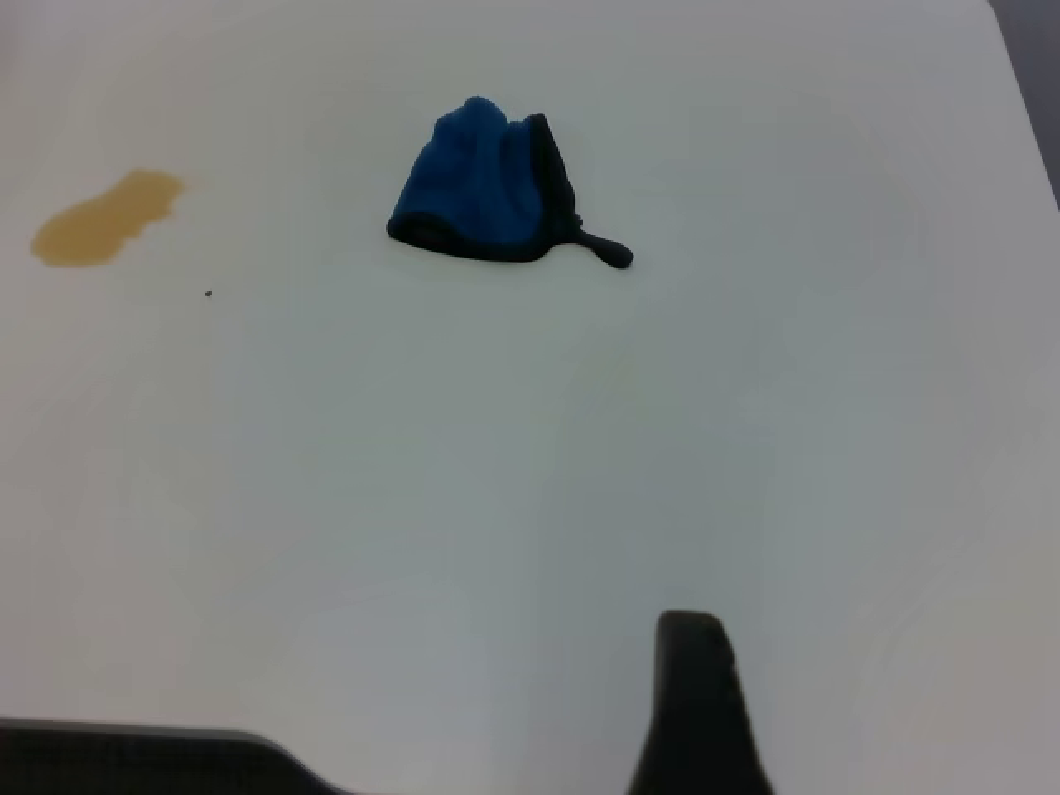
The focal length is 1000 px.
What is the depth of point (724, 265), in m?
0.614
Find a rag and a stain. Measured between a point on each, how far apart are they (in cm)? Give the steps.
Rag: pixel (481, 202), depth ≈ 61.6 cm
Stain: pixel (106, 217), depth ≈ 61.7 cm
Offset in the image plane ≈ 22.7 cm
Depth offset = 61.7 - 61.6 = 0.1 cm
Total distance = √(offset in the image plane² + depth offset²) = √(22.7² + 0.1²) = 22.7 cm
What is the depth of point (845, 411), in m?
0.560
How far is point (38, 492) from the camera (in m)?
0.518
